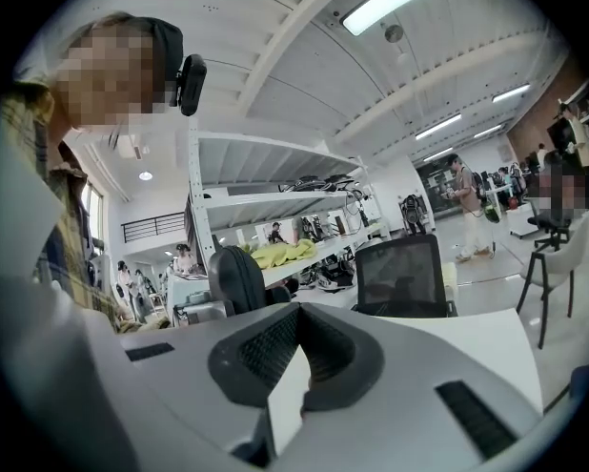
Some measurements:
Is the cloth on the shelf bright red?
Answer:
No, it's yellow-green.
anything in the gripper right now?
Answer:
Nothing that I can make out
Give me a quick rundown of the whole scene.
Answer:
Fisheye view of a busy indoor workshop or lab with a white shelving unit in the middle, chairs around it and several people in the background. Someone in a plaid shirt and a dark cap is close to the camera on the left. The ceiling is white with strip lights, and the floor is pale and shiny.
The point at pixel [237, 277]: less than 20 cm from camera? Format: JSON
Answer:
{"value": true}
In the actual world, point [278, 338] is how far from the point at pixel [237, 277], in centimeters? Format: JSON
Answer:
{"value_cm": 7.3}
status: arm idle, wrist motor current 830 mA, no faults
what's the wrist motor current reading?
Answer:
The wrist motor current is 830 mA.
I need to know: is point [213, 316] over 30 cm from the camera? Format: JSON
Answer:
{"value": false}
